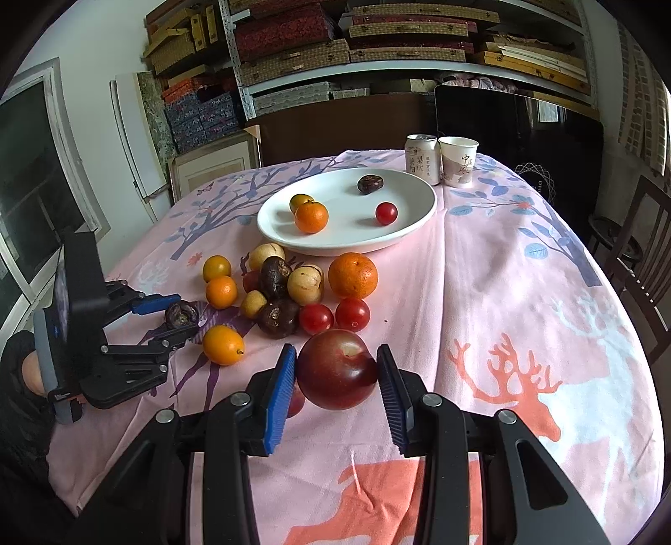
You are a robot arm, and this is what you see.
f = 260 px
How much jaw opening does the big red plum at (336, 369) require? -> 3.6 cm.
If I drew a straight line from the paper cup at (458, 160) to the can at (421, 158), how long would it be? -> 6.4 cm.
